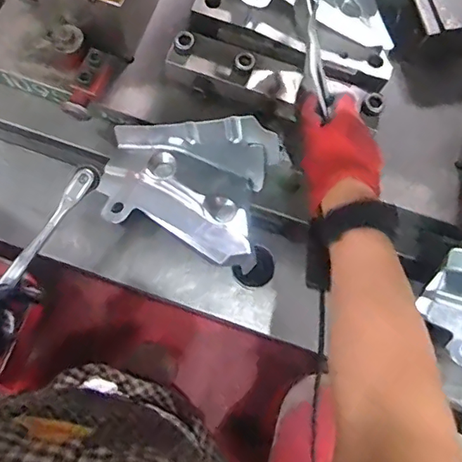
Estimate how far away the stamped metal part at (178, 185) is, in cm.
56.7
